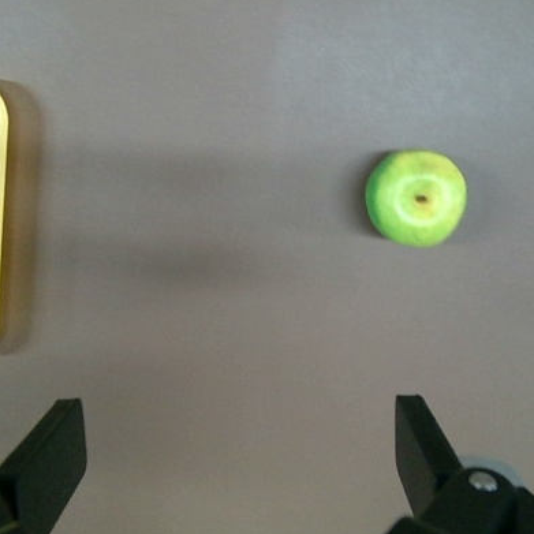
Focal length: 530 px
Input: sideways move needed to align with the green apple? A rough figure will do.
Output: right: 12 centimetres
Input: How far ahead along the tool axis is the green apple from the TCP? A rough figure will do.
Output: 25 centimetres
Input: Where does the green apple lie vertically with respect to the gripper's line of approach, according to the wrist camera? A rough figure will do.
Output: up: 5 centimetres
